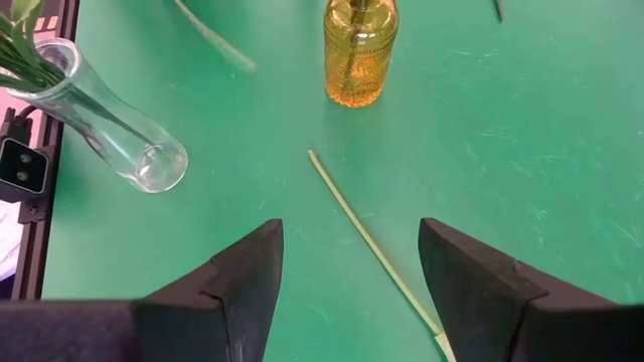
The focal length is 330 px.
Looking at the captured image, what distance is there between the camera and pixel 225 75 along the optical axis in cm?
37.2

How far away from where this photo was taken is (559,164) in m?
0.312

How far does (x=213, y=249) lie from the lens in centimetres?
29.5

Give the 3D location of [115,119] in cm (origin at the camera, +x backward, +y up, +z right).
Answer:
(-23.1, 4.2, -14.6)

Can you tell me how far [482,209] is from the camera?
298 millimetres

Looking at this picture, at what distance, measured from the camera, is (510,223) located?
0.958 ft

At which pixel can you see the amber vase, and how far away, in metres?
[359, 52], 0.277 metres

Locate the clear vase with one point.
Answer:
[112, 131]

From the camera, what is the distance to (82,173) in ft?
1.083

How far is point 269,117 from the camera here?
13.64 inches

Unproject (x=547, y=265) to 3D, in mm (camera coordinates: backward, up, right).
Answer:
(-277, -75, 195)

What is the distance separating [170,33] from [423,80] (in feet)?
1.018

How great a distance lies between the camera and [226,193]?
31.5 centimetres

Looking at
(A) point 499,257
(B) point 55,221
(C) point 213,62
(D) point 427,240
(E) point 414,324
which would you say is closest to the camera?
(A) point 499,257

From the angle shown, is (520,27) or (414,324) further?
(520,27)

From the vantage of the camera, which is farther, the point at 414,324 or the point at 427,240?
the point at 414,324

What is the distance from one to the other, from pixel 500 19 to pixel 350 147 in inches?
9.84

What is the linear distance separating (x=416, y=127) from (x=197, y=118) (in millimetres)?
231

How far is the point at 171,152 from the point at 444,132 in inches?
10.66
